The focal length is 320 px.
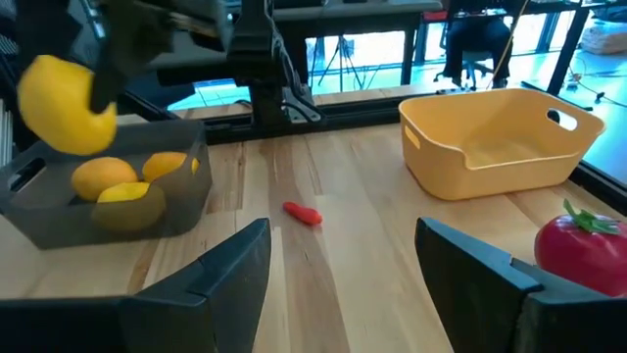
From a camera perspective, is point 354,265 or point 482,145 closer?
point 354,265

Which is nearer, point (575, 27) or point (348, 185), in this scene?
point (348, 185)

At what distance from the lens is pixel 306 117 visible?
538 mm

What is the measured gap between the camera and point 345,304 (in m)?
0.267

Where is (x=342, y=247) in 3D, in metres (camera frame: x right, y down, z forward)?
(0.023, 0.071, 0.321)

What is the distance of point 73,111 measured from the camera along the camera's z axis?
8.31 inches

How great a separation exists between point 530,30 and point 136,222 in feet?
14.339

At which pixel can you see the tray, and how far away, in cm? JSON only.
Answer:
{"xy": [39, 211], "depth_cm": 30.5}

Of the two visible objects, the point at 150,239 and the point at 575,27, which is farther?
the point at 575,27

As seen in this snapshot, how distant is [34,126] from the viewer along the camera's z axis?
0.211 meters

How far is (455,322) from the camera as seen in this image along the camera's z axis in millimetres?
82

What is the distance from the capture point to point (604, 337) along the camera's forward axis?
0.146 feet

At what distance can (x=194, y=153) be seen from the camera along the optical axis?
34.1cm

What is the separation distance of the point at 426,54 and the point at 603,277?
362.4cm

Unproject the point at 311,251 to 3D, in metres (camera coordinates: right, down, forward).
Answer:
(-0.009, 0.074, 0.318)

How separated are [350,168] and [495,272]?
1.239ft

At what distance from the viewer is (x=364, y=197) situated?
1.269 feet

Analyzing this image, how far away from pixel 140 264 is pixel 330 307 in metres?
0.196
